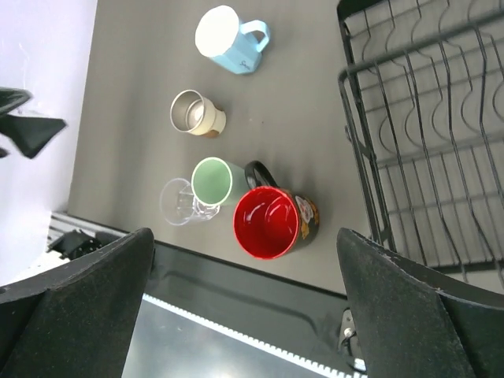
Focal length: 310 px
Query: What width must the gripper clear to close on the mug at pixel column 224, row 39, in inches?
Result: 3.0
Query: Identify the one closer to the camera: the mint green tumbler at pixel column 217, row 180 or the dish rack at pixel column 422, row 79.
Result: dish rack
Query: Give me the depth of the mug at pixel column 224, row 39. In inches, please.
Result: 19.2
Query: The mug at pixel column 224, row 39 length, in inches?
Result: 4.5
